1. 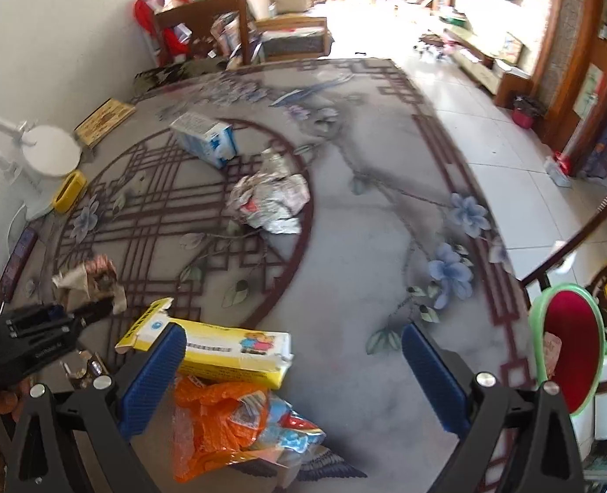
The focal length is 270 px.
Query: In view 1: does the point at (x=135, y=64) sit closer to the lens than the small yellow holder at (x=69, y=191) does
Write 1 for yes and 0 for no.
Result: 0
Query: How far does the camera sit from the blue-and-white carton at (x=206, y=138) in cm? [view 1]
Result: 31.3 cm
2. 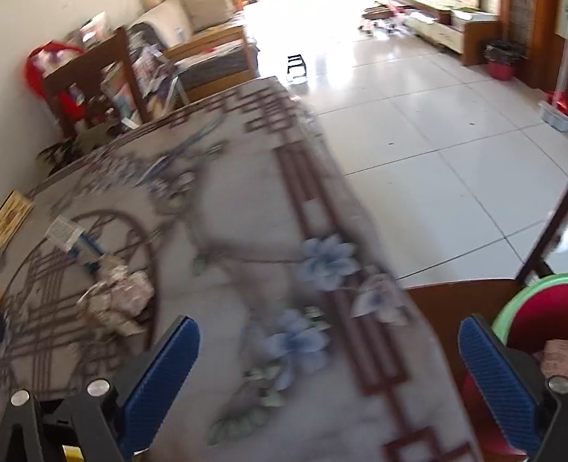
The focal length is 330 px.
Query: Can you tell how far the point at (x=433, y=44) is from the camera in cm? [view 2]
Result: 230.1 cm
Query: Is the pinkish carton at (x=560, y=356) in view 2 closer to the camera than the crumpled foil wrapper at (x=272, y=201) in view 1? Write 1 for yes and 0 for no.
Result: 0
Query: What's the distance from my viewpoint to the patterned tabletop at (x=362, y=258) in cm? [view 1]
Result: 27.1 cm
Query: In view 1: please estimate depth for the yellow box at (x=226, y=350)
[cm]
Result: 16.8 cm
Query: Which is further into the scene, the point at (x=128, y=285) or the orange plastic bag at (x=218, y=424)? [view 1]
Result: the point at (x=128, y=285)
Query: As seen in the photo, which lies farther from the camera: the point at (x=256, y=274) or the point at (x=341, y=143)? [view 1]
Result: the point at (x=341, y=143)
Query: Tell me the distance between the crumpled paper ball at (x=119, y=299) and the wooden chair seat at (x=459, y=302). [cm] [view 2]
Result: 57.6 cm
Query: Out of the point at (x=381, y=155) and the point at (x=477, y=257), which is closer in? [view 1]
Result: the point at (x=477, y=257)
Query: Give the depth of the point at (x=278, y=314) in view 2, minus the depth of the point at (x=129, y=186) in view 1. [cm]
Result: -6.3 cm
